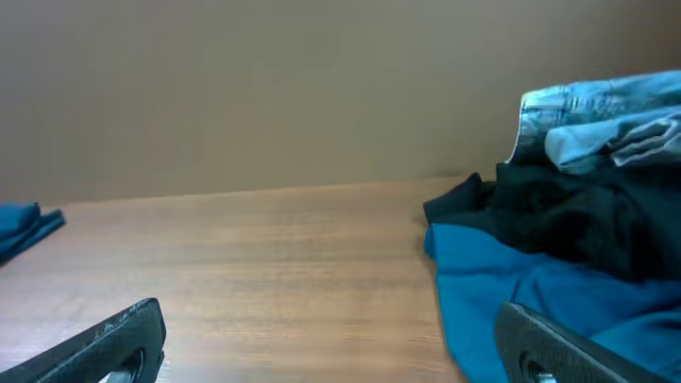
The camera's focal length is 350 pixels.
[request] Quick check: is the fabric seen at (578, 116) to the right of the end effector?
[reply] Yep.
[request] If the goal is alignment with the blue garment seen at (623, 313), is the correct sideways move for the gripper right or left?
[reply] Right.
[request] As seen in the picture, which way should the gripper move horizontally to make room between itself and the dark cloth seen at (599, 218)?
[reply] Left.
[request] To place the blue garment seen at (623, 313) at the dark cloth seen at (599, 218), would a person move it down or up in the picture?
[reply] Up.
